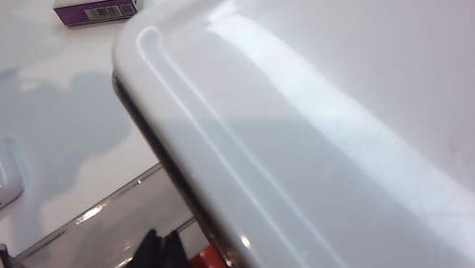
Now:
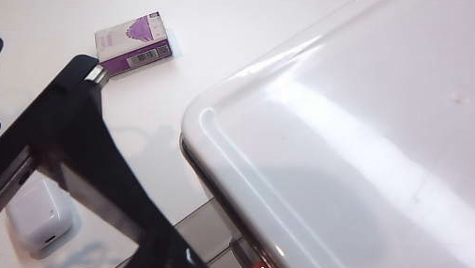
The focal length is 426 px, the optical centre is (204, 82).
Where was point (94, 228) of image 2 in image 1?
[47, 195]
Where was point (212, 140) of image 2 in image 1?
[151, 69]
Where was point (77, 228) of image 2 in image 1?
[26, 194]
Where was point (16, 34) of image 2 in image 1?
out of view
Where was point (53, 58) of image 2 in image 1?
[17, 8]
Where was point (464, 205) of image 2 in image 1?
out of view
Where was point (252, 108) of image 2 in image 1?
[212, 27]
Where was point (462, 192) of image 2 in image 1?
out of view
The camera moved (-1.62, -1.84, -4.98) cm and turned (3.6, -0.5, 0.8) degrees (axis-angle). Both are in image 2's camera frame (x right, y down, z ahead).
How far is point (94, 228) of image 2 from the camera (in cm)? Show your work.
Same point in image 1: (47, 195)
Lens distortion: small
Corrected for the turn = (47, 195) rotated by (-3.6, 0.5, -0.8) degrees = (50, 226)
Shift in x = 50 - 94 = -44 px
Pixels from centre = 50 - 204 = -154 px
Depth = (focal length * move right - pixels from centre * move ahead) / shift = (426 * (-1.62) - (-154) * (-4.98)) / (-44) = (-690.12 - 766.92) / (-44) = -1457.04 / (-44) = 33.1 cm
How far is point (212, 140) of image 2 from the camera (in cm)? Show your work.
Same point in image 1: (151, 69)
Lens distortion: small
Corrected for the turn = (151, 69) rotated by (-3.6, 0.5, -0.8) degrees = (155, 96)
Shift in x = 155 - 212 = -57 px
Pixels from centre = 155 - 204 = -49 px
Depth = (focal length * move right - pixels from centre * move ahead) / shift = (426 * (-1.62) - (-49) * (-4.98)) / (-57) = (-690.12 - 244.02) / (-57) = -934.14 / (-57) = 16.4 cm
